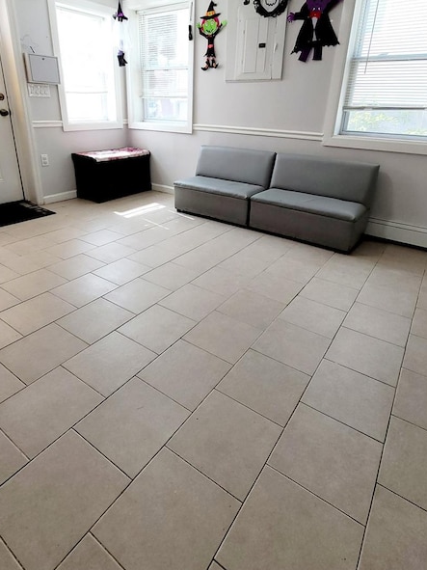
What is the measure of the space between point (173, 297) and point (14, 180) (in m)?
2.94

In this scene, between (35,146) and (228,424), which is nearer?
(228,424)

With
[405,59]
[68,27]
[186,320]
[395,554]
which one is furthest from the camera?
[68,27]

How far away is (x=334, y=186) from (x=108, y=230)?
2254mm

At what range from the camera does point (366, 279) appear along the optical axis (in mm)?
2654

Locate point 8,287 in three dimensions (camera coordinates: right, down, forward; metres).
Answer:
(-1.43, 0.00, 2.31)

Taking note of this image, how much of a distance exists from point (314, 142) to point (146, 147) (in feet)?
7.97

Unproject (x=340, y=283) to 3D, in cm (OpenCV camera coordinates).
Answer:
(95, -4, 258)

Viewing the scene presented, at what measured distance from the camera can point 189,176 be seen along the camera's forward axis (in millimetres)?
4316

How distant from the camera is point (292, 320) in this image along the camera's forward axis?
7.06 feet

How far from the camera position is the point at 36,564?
1.06 meters

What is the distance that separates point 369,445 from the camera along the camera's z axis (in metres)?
1.47

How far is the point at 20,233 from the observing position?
10.3 feet

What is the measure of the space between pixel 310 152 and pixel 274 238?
3.26 ft

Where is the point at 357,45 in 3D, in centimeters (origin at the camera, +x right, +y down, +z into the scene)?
(130, -218, 283)

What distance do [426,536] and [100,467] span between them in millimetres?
1094

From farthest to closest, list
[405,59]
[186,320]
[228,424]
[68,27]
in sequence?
[68,27] > [405,59] > [186,320] > [228,424]

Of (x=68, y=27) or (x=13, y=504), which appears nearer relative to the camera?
(x=13, y=504)

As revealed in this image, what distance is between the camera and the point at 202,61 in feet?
11.9

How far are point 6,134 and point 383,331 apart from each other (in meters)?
4.18

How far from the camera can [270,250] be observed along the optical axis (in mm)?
3042

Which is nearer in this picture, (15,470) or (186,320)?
(15,470)

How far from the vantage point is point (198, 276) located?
8.47 ft
